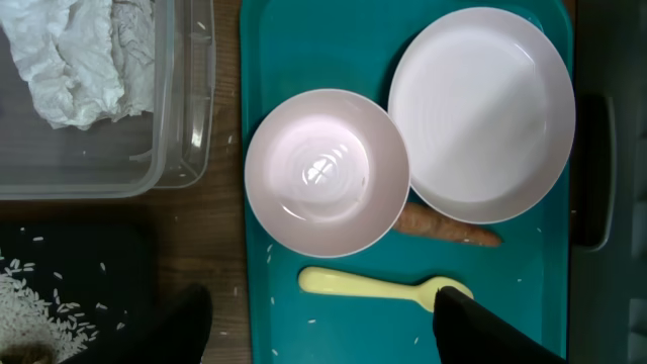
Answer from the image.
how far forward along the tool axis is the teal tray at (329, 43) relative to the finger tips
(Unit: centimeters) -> 22.7 cm ahead.
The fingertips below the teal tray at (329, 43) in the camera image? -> Yes.
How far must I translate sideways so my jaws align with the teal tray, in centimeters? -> From here, 0.4 cm right.
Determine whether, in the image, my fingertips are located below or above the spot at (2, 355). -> In the image, the fingertips are above the spot at (2, 355).
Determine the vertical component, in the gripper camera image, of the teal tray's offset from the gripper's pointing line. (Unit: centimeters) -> It's 5.6 cm up.
